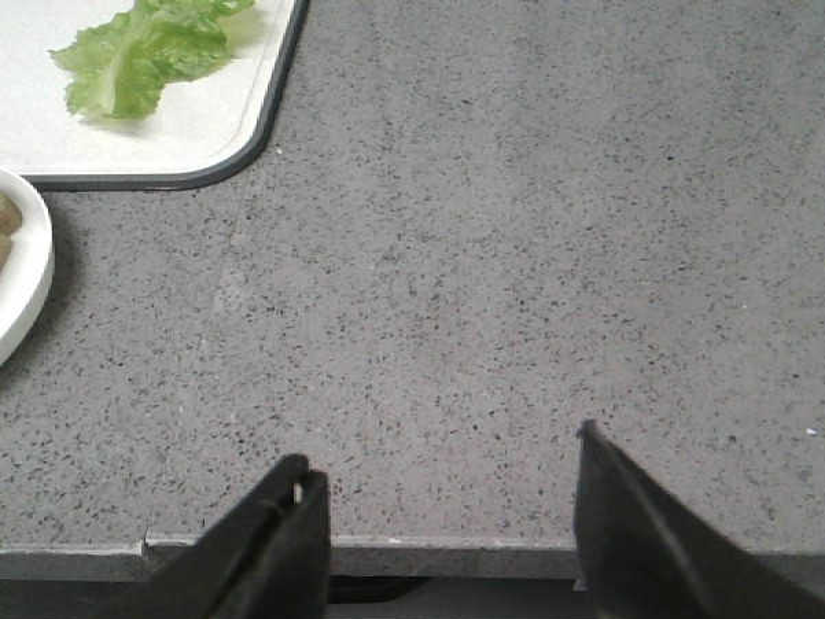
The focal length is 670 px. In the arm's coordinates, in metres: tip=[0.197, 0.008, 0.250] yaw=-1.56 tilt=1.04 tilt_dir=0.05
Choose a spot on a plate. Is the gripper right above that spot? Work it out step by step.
Plate: at (25, 273)
Spot straight below the gripper: below the image
Error right in the image ≈ -0.212 m
Error up in the image ≈ 0.177 m
Image right, in the arm's axes = (cos(yaw), sin(yaw)) = (cos(-1.56), sin(-1.56)) = (0.011, -1.000)
Image up, in the arm's axes = (-sin(yaw), cos(yaw)) = (1.000, 0.011)
Move = error right × image right + error up × image up = -0.212 × (0.011, -1.000) + 0.177 × (1.000, 0.011) = (0.175, 0.214) m
Target = tip + move = (0.197, 0.008) + (0.175, 0.214) = (0.372, 0.222) m
Length of the move = √(0.175² + 0.214²) = 0.276 m
Lined up (within 0.02 m)? 0.276 ≥ 0.02, so no
